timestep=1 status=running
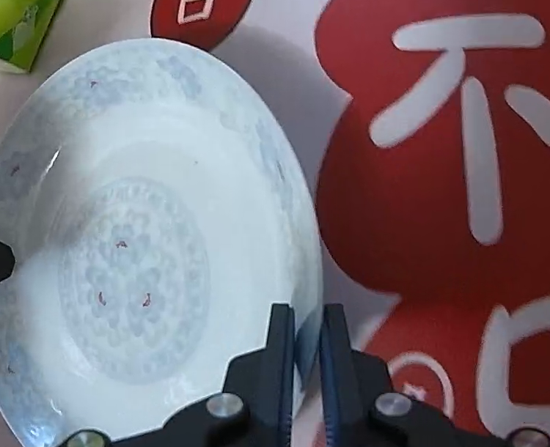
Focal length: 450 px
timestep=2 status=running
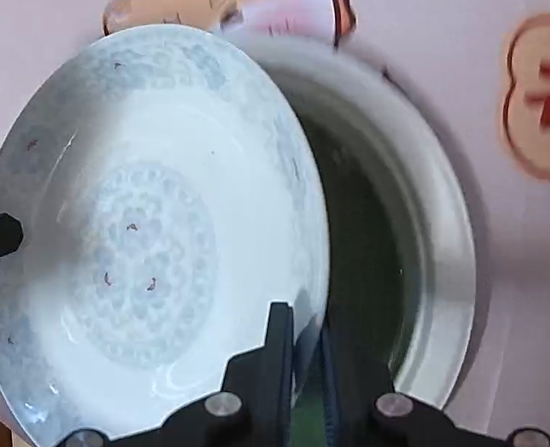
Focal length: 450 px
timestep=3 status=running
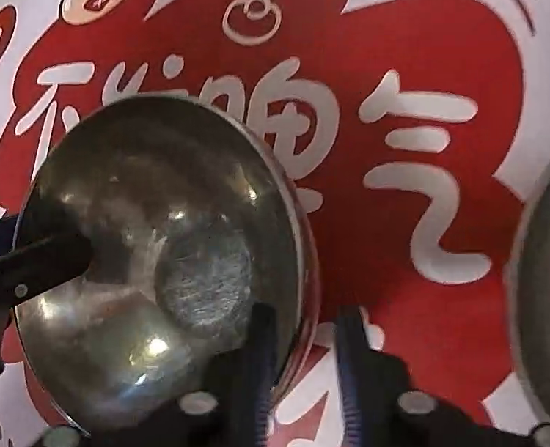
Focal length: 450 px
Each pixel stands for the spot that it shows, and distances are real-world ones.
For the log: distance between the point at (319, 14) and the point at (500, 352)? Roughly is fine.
Roughly 0.17 m
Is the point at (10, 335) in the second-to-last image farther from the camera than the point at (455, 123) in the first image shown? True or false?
True
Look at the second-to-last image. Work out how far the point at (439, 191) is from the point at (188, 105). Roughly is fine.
Roughly 0.10 m
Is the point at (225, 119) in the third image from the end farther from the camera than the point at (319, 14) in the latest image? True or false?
False
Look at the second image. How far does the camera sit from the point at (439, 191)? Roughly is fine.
Roughly 0.16 m
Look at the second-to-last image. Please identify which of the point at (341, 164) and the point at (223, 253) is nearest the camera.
The point at (223, 253)
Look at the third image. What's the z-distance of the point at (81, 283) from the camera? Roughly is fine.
Roughly 0.16 m
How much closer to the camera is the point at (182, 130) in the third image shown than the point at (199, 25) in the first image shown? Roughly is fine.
0.04 m
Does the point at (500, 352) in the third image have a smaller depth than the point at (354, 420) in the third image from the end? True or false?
False
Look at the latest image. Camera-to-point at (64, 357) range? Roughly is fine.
Roughly 0.15 m
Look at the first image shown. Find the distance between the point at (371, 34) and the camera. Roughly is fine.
Roughly 0.15 m
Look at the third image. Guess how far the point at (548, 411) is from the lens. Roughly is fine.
Roughly 0.10 m
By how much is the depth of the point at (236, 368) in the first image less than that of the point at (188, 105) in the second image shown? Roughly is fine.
0.06 m
